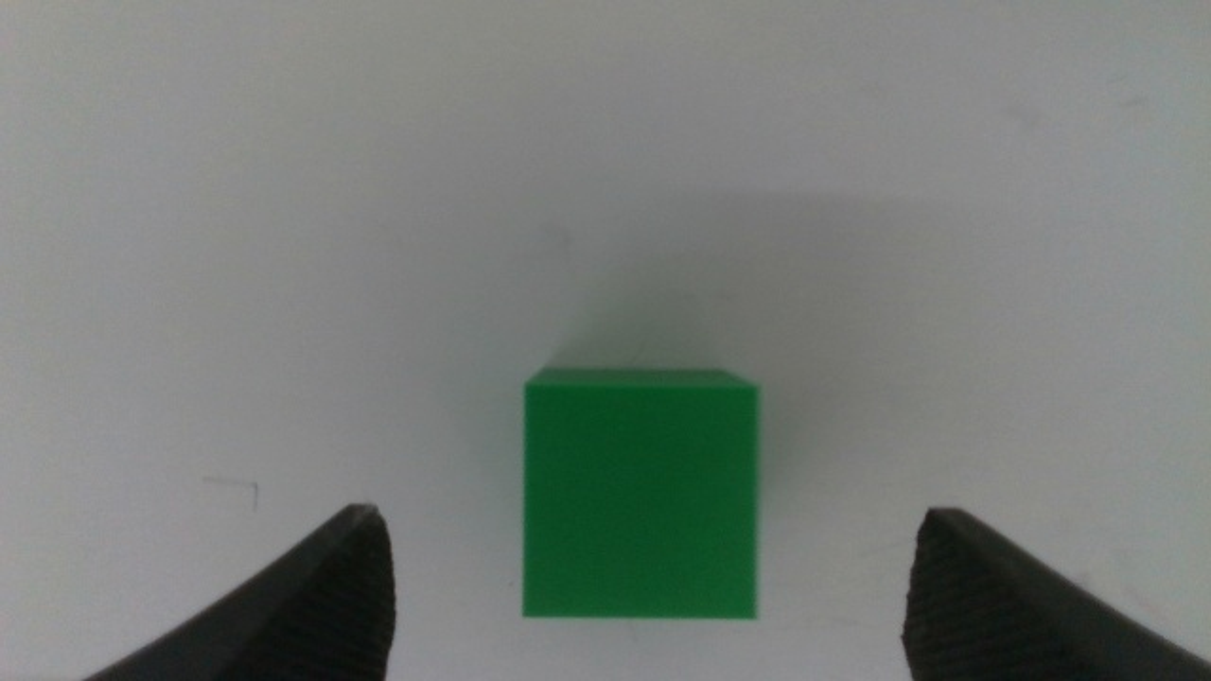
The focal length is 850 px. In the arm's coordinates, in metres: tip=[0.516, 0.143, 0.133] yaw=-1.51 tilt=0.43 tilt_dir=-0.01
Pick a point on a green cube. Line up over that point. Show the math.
Green cube: at (640, 436)
Spot straight below the gripper: (623, 519)
Offset right in the picture: about 0.003 m
Offset up in the picture: about 0.017 m
Picture right, in the arm's axes = (cos(yaw), sin(yaw)) = (cos(-1.51), sin(-1.51)) = (0.061, -0.998)
Picture up, in the arm's axes = (-sin(yaw), cos(yaw)) = (0.998, 0.061)
Move = offset right * picture right + offset up * picture up = 0.003 * (0.061, -0.998) + 0.017 * (0.998, 0.061) = (0.017, -0.002) m
Target = tip + move = (0.516, 0.143) + (0.017, -0.002) = (0.533, 0.141) m
Distance to move = sqrt(0.017^2 + (-0.002)^2) = 0.017 m
Lined up already (within 0.02 m)? 0.017 < 0.02, so yes
